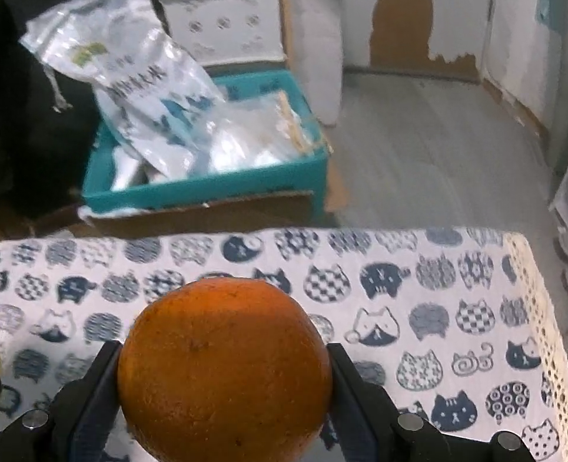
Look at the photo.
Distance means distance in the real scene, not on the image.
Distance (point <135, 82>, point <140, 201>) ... 19.3 centimetres
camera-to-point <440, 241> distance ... 34.3 centimetres
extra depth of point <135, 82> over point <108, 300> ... 16.6 centimetres
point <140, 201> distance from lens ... 47.7 centimetres
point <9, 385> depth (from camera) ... 24.9 centimetres
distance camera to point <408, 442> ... 6.7 centimetres
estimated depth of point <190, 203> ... 49.3 centimetres
